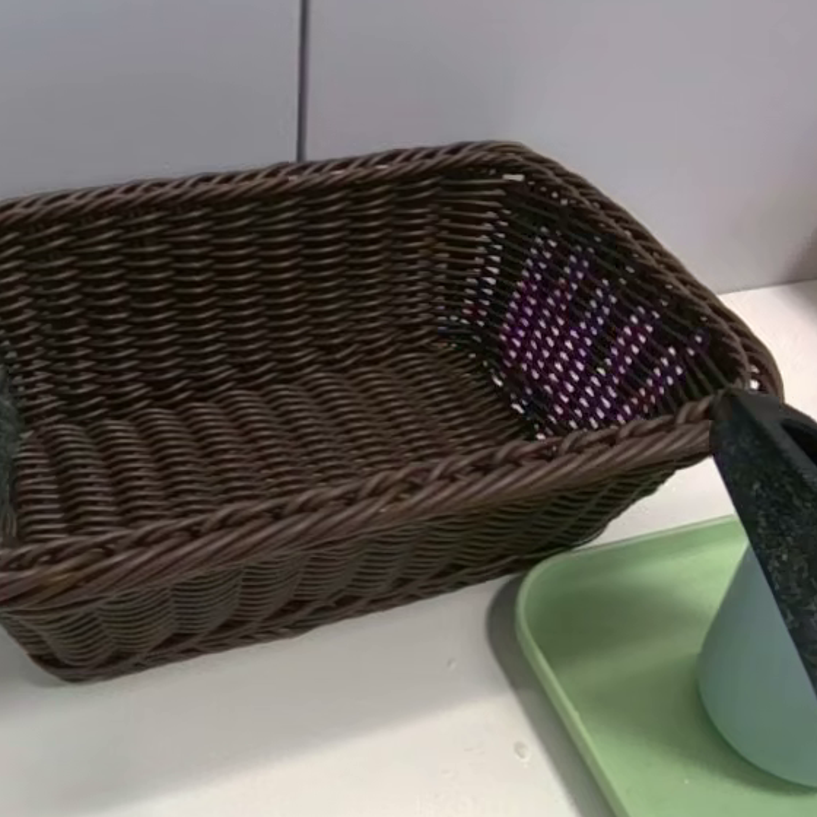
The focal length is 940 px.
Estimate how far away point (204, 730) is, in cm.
32.2
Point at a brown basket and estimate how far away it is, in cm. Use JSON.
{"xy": [369, 364], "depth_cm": 45.9}
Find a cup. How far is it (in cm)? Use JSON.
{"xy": [752, 677], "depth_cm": 29.1}
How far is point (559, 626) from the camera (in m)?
0.351
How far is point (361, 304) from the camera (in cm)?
44.4
